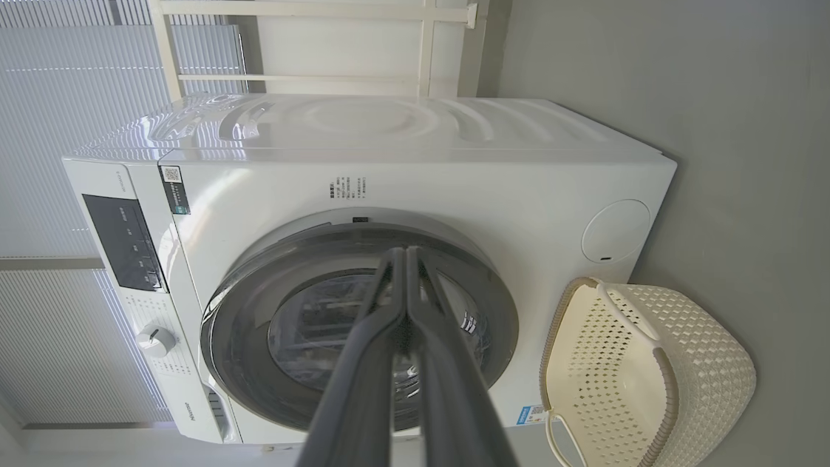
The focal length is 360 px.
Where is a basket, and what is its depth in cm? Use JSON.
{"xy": [646, 369], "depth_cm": 54.4}
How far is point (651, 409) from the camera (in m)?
0.53
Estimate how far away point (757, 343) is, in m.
0.37
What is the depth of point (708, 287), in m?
0.42
